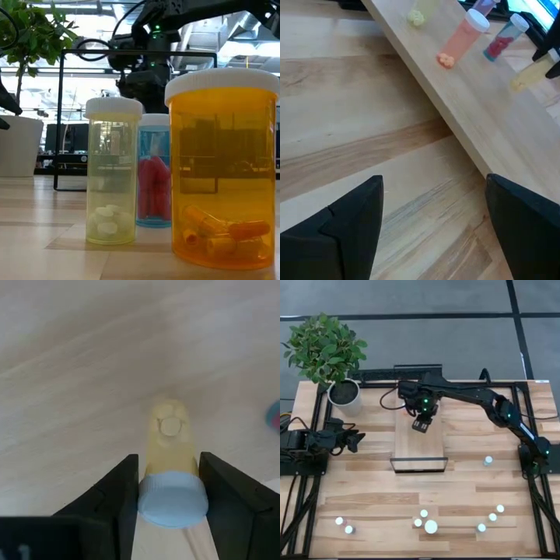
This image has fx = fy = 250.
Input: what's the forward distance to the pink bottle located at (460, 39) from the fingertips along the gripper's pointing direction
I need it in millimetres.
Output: 196 millimetres
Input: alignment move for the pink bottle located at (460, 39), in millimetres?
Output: 41 millimetres to the right, 67 millimetres up
